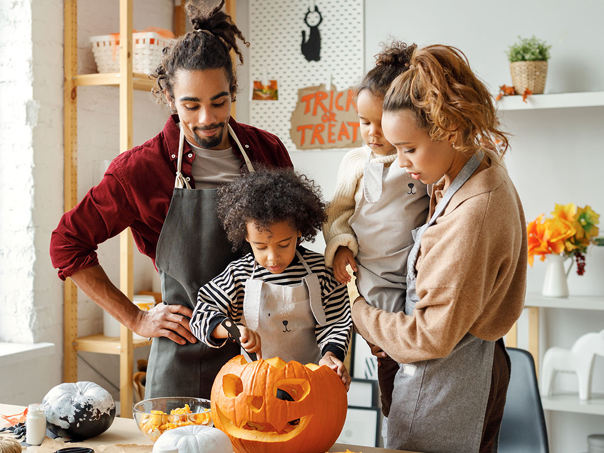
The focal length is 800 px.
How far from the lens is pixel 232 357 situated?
1934 mm

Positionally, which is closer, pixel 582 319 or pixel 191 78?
pixel 191 78

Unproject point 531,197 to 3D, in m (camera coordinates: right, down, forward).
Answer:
(0.97, -0.12, 3.53)

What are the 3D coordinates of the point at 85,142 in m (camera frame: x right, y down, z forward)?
(-0.91, -0.35, 3.32)

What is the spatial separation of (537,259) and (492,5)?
1.10 metres

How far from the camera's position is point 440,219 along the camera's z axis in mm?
1531

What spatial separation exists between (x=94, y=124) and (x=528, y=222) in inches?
74.4

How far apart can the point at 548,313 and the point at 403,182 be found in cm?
193

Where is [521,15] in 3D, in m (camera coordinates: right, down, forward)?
(0.92, -0.89, 3.50)

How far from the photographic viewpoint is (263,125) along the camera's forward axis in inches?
156

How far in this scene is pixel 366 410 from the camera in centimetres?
336

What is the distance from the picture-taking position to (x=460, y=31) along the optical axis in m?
3.59

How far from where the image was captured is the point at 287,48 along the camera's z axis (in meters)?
3.90

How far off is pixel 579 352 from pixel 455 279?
1991 millimetres

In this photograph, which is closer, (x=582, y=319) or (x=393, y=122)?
(x=393, y=122)

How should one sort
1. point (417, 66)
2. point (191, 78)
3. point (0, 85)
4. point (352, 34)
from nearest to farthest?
point (417, 66) → point (191, 78) → point (0, 85) → point (352, 34)

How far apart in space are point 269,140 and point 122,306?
0.56 metres

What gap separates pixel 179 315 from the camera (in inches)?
72.5

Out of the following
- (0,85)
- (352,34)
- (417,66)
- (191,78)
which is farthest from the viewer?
(352,34)

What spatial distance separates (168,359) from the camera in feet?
6.23

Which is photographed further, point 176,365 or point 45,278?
point 45,278

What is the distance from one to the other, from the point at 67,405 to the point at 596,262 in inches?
98.9

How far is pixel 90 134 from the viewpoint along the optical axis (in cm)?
335
